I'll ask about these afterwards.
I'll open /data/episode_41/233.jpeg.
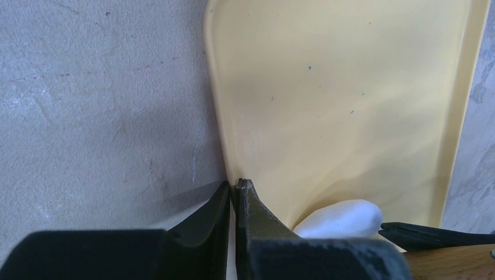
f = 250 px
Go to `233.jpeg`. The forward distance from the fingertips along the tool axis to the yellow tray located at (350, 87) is 0.059 m.
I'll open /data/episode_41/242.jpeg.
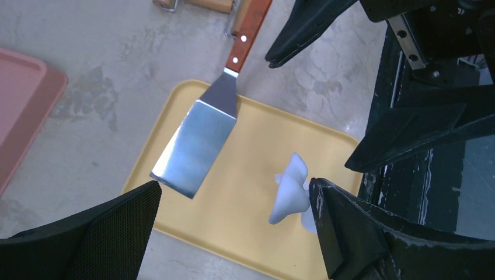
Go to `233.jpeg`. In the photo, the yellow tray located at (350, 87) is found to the right of the gripper.
